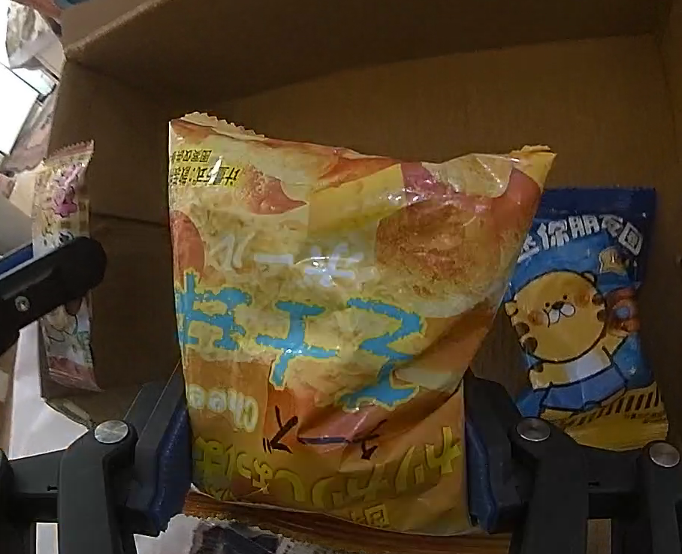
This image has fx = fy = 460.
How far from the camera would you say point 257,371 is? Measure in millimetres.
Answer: 83
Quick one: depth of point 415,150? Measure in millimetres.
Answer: 205
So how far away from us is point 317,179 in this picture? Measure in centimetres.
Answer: 8.2
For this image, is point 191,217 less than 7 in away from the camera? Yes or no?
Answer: yes
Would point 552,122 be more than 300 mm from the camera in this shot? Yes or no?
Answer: no
